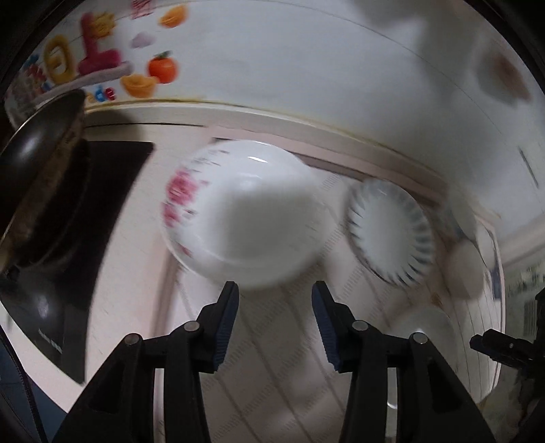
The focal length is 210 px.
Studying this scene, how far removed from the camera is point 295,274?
0.260 metres

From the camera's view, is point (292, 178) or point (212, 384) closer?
point (212, 384)

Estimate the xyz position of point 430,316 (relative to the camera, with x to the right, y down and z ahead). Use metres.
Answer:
(0.241, 0.130, 0.230)

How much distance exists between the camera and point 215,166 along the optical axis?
0.291 metres

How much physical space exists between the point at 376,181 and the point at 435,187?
0.210 metres

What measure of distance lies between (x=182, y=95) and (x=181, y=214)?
0.226 metres

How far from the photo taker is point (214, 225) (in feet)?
0.885

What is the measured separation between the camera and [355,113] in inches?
11.38

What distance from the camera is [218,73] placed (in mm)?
249

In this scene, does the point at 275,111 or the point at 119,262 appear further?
the point at 275,111

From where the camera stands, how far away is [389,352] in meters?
0.054

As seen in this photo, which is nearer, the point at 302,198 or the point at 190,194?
the point at 190,194

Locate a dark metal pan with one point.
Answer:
[37,153]

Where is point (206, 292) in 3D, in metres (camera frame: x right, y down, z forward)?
(-0.081, 0.074, 0.234)

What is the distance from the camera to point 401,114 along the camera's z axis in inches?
10.31

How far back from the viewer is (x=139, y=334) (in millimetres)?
195

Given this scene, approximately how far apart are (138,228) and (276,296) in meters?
0.211

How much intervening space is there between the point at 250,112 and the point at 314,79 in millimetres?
122
